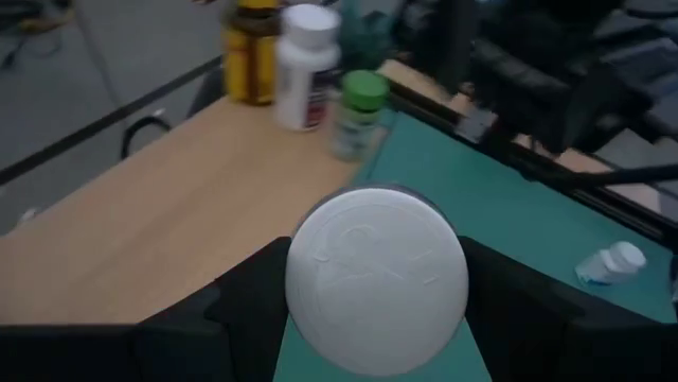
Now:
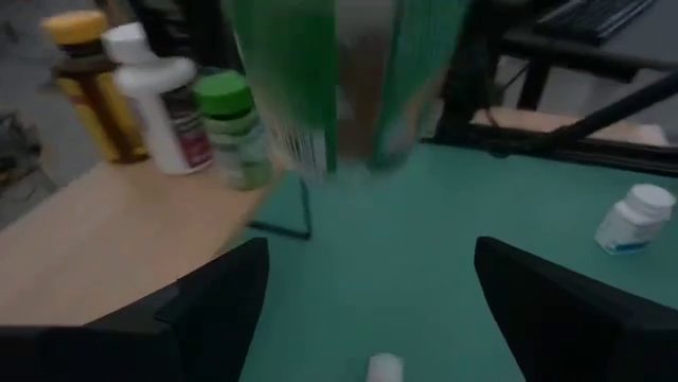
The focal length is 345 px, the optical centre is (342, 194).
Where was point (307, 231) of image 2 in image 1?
hidden
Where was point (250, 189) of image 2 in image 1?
[348, 161]
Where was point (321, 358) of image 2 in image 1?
hidden
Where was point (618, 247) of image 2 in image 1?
[589, 281]
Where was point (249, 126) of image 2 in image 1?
[372, 121]
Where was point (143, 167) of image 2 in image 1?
[260, 112]
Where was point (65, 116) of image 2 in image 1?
out of view
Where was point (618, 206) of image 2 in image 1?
[602, 252]
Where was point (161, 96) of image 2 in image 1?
[313, 74]
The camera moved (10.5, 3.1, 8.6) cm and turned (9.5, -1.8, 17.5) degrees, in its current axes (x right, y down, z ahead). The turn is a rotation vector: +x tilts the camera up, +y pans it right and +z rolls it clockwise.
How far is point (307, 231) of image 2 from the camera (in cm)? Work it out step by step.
In image 1: hidden, so can't triangulate
Depth ≈ 46.1 cm
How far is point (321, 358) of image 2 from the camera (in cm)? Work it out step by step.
In image 1: hidden, so can't triangulate
Depth ≈ 34.0 cm
